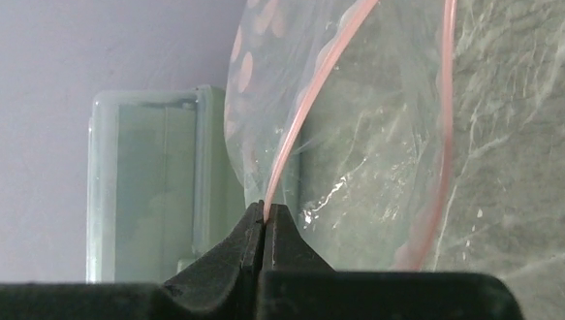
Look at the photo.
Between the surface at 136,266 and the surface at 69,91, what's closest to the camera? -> The surface at 136,266.
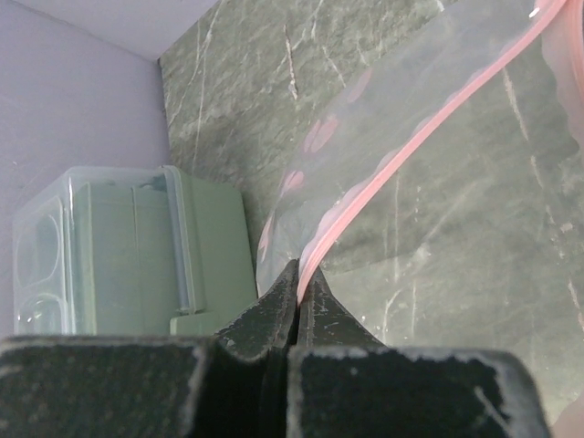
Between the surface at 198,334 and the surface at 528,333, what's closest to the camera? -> The surface at 528,333.
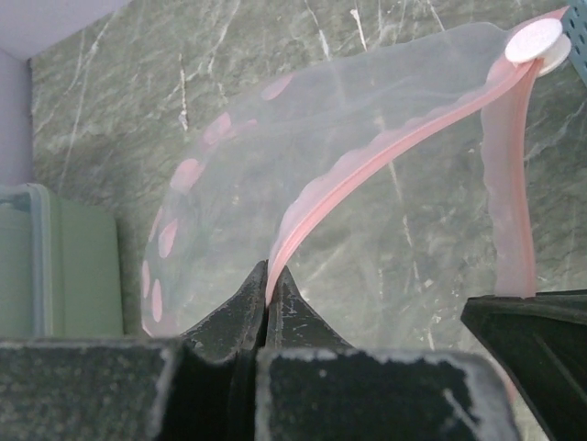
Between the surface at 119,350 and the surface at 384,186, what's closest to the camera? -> The surface at 119,350.
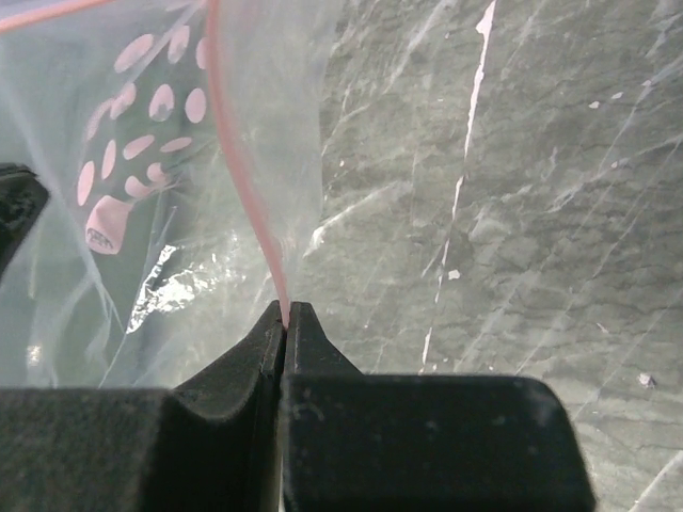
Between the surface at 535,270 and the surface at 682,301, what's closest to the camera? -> The surface at 682,301.
